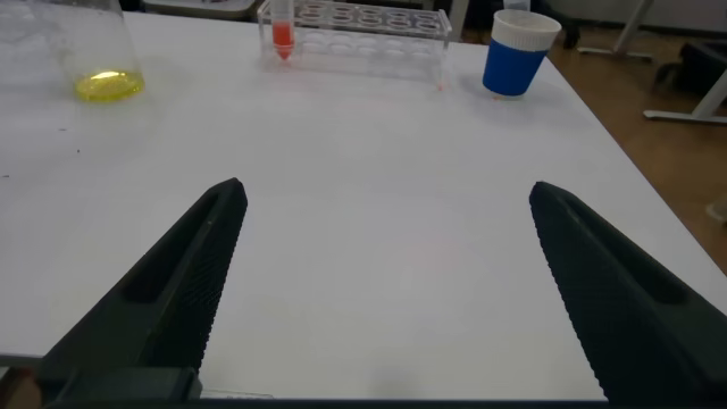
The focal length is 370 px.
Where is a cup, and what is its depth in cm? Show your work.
Pixel: (526, 30)
Endpoints: (489, 49), (543, 58)
Apparent size = √((543 − 489)² + (58 − 49)²) = 55 px
Real size ≈ 6.4 cm
Distance = focal length × real size ÷ apparent size = 370 × 6.4 ÷ 55 = 43.1 cm
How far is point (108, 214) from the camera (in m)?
0.290
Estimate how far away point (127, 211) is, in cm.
29.4
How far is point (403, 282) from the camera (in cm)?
26.7
